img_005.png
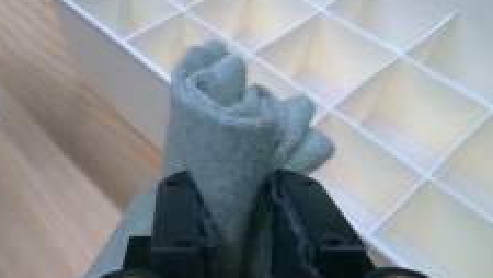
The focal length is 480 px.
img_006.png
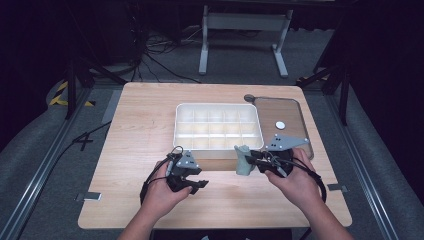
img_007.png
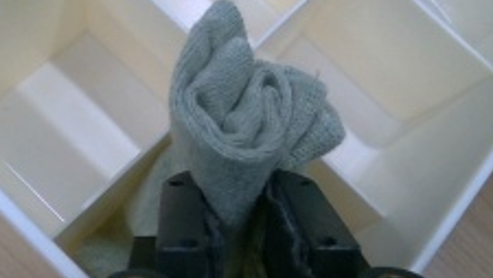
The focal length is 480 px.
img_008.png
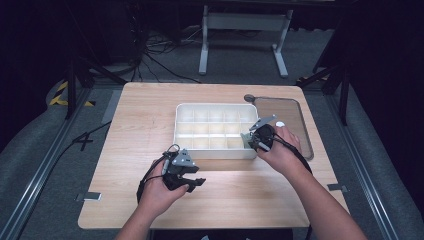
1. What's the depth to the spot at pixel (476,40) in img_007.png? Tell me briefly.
210 millimeters.
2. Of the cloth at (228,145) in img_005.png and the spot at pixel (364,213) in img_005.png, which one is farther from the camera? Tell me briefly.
That would be the spot at pixel (364,213) in img_005.png.
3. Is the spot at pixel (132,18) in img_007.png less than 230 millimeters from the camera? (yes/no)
yes
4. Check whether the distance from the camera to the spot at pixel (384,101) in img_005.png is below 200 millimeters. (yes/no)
no
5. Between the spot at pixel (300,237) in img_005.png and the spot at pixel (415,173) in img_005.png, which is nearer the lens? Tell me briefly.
The spot at pixel (300,237) in img_005.png, I think.
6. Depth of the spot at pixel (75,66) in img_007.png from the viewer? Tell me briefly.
It's 169 millimeters away.
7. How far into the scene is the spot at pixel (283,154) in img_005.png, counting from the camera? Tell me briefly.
100 millimeters from the camera.
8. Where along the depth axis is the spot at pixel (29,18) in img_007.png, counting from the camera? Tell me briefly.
139 millimeters.
